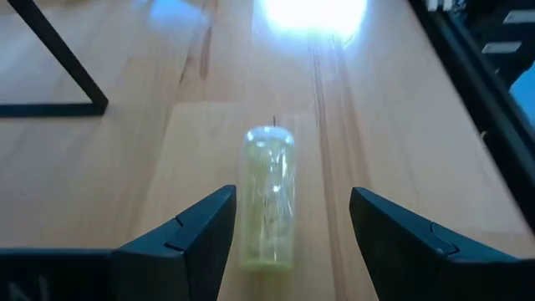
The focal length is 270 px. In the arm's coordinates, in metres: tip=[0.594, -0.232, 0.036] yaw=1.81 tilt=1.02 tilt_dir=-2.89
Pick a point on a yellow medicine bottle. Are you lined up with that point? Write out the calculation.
Yellow medicine bottle: pixel (269, 196)
Where the gripper would land if lowered straight down: (292, 225)
Gap right in the picture ≈ -0.010 m
Gap up in the picture ≈ 0.013 m
Picture right, in the arm's axes = (cos(yaw), sin(yaw)) = (cos(1.81), sin(1.81)) = (-0.237, 0.972)
Picture up, in the arm's axes = (-sin(yaw), cos(yaw)) = (-0.972, -0.237)
Move = gap right × picture right + gap up × picture up = -0.010 × (-0.237, 0.972) + 0.013 × (-0.972, -0.237) = (-0.010, -0.013) m
New position = tip + move = (0.594, -0.232) + (-0.010, -0.013) = (0.584, -0.245) m
Distance to move = √((-0.010)² + (-0.013)²) = 0.016 m
Lined up (within 0.02 m)? 0.016 < 0.02, so yes
